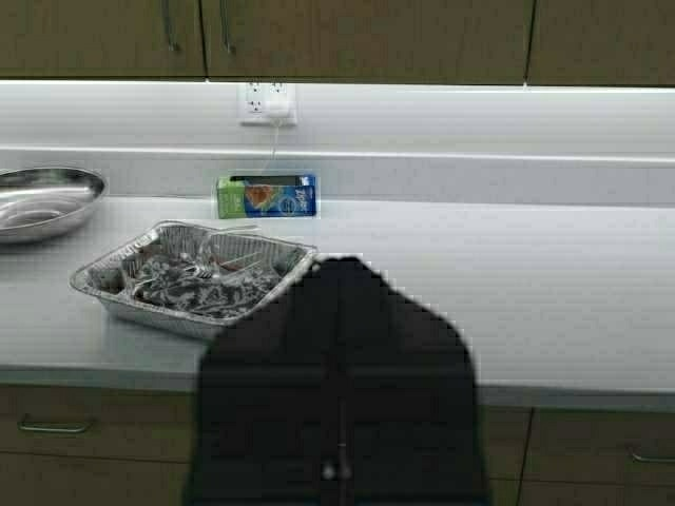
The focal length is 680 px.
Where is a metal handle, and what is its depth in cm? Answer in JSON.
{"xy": [29, 427], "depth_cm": 87.0}
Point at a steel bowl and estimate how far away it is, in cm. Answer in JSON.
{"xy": [45, 200], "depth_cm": 122.0}
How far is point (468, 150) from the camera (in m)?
1.22
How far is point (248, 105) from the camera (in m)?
1.20
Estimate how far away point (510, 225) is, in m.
1.17
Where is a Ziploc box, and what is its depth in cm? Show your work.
Position in the image: (245, 195)
Opposite edges: (217, 198), (314, 194)
Apparent span = √((314 − 217)² + (198 − 194)²) = 97 px
Actual span ≈ 17.0 cm
Depth = focal length × actual span / apparent span = 680 × 17.0 / 97 = 119.2 cm
